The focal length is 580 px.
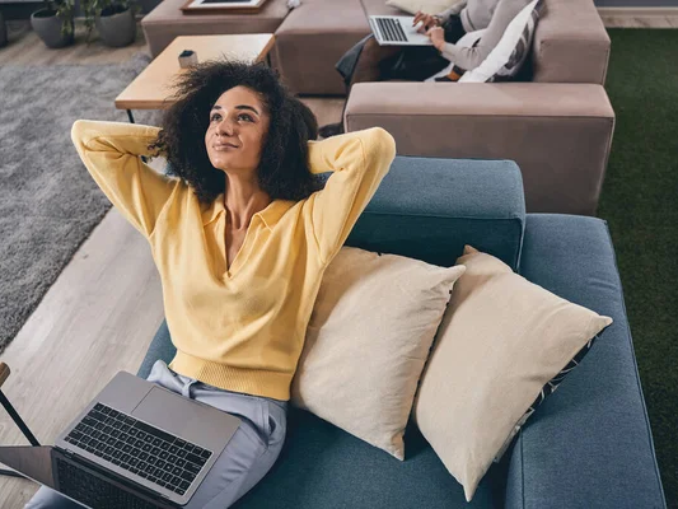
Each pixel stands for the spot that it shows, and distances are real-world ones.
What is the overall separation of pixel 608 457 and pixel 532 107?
130 centimetres

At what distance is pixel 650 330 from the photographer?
1826 millimetres

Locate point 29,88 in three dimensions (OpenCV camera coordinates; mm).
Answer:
(-1975, -1061, 3746)

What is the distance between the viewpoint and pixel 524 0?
2120mm

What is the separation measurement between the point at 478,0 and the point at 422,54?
31 centimetres

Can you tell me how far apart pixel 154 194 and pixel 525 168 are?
4.30 feet

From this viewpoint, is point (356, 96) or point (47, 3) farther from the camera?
point (47, 3)

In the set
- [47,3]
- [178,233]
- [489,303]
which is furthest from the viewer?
[47,3]

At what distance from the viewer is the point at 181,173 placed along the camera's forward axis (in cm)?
138

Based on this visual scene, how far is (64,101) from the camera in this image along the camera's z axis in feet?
11.6

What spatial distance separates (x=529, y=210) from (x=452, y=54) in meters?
0.69

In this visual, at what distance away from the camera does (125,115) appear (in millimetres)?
3329

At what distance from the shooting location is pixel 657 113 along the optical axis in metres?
2.90

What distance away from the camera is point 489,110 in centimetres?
196

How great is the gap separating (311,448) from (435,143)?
4.00 feet

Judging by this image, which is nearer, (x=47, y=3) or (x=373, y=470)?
(x=373, y=470)

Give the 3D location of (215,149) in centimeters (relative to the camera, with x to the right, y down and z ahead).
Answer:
(-27, -23, 126)

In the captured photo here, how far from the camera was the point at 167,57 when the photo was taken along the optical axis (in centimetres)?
280

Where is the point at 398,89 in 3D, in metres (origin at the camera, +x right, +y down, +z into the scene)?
(0.22, -0.60, 2.11)

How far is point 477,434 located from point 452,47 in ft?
5.70

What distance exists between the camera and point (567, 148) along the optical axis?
1989 mm

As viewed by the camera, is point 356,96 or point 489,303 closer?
point 489,303

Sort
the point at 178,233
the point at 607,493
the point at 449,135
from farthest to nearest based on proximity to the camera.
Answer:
1. the point at 449,135
2. the point at 178,233
3. the point at 607,493
